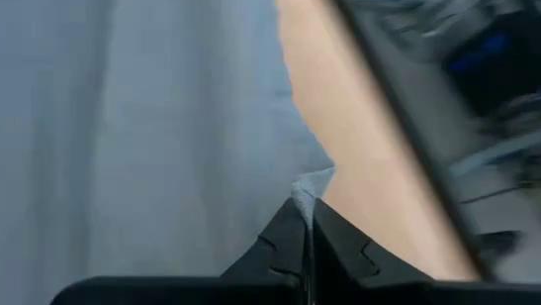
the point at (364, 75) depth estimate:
41.3 cm
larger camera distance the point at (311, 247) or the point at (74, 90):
the point at (74, 90)
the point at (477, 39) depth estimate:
205.1 cm
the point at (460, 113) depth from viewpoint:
212.3 cm
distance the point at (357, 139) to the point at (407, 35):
217.5 cm
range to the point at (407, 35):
220.2 cm
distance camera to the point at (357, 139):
36.6 cm
